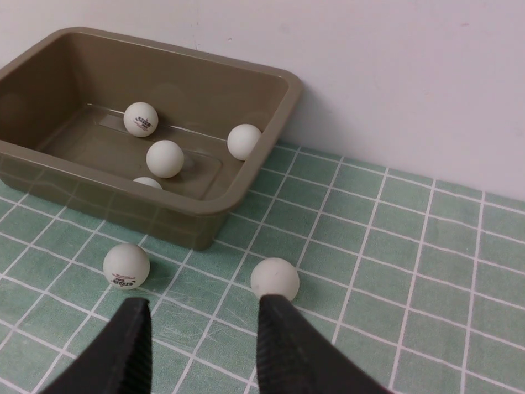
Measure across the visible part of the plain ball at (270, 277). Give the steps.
Physical size ≈ 4.0 cm
Edges: (250, 276), (299, 280)
Size in pixels = √((299 - 250)² + (280 - 276)²) = 49 px
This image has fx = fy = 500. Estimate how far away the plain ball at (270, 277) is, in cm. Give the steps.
Distance from the camera = focal length · physical size / size in pixels = 500 · 4.0 / 49 = 40.8 cm
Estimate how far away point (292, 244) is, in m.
0.479
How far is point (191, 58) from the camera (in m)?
0.546
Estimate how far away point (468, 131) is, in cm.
49.2
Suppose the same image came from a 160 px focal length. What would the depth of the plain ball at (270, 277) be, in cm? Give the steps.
Distance from the camera = focal length · physical size / size in pixels = 160 · 4.0 / 49 = 13.1 cm
